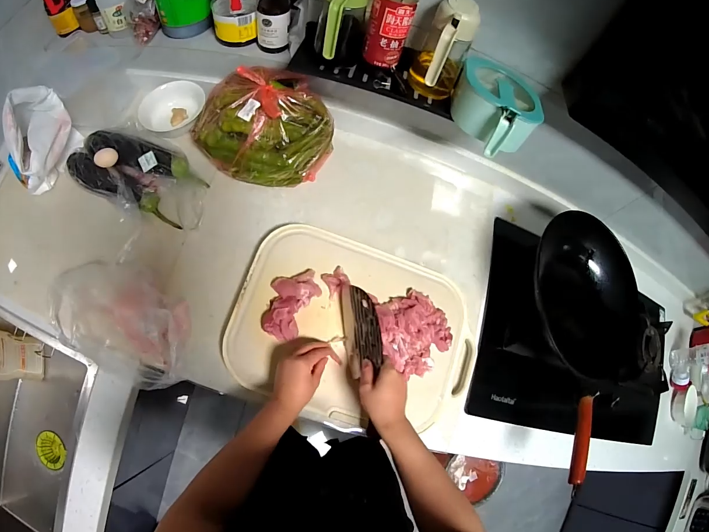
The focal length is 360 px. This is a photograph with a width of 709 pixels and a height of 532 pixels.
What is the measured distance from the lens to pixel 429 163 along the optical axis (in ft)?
2.616

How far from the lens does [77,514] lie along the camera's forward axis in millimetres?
416

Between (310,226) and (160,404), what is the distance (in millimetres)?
1169

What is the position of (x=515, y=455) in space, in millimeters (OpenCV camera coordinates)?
(363, 389, 639)

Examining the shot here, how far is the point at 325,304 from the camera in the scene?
2.040 feet

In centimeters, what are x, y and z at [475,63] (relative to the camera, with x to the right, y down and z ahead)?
(21.9, -34.3, 52.0)

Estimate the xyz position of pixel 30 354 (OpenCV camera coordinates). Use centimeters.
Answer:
(-80.8, 21.6, 61.0)

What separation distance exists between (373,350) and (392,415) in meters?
0.108

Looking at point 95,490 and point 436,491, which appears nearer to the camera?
point 436,491

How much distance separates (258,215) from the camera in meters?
0.669

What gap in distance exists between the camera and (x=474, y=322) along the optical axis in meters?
0.692

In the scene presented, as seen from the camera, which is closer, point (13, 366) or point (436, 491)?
point (436, 491)

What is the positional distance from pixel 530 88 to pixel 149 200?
0.726 meters

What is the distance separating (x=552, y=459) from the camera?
0.653 m

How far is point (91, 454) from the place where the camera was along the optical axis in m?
0.472

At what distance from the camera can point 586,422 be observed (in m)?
0.485

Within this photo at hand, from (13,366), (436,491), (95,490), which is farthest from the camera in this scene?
(13,366)

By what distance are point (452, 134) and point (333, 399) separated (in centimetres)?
56.4

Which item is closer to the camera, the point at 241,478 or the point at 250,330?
the point at 241,478

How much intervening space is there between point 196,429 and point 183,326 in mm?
896

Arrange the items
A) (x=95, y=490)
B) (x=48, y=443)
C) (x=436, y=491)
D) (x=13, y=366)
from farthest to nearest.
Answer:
1. (x=48, y=443)
2. (x=13, y=366)
3. (x=95, y=490)
4. (x=436, y=491)

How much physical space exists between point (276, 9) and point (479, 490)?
1.594 metres

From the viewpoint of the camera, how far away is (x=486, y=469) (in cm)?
115.7
